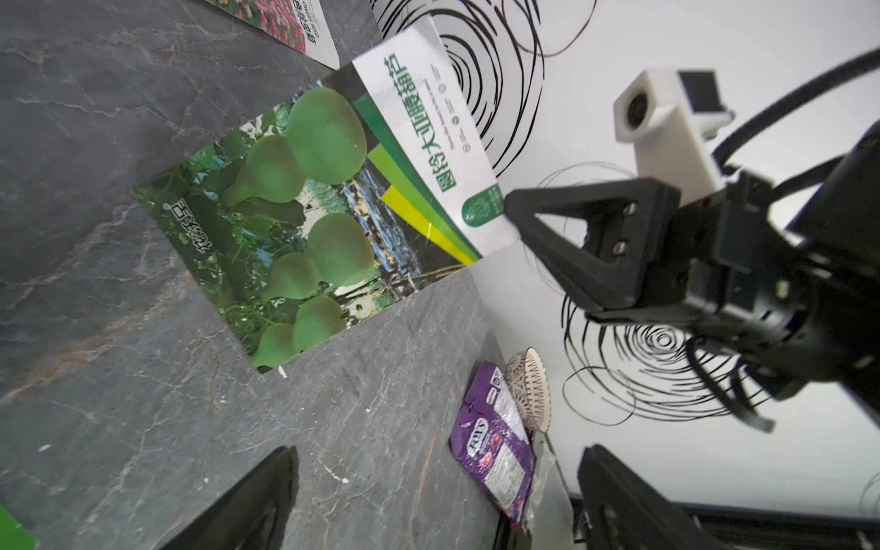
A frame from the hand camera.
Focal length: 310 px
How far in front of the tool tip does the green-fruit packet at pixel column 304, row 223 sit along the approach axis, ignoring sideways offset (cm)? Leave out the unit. 9.5
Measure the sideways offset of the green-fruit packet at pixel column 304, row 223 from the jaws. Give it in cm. left by 7.0
